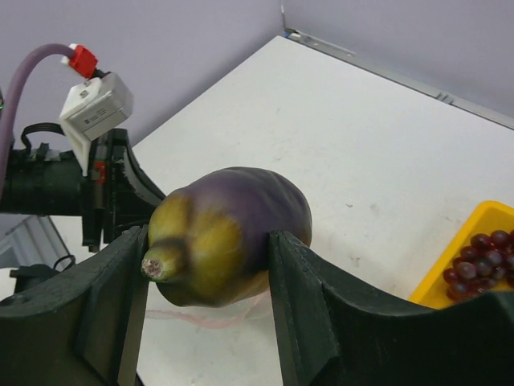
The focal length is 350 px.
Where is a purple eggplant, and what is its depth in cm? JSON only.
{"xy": [215, 219], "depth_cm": 12.8}
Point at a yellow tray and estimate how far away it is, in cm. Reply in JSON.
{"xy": [495, 216], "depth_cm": 44.8}
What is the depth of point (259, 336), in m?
0.496
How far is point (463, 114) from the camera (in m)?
0.612
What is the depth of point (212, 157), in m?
0.714
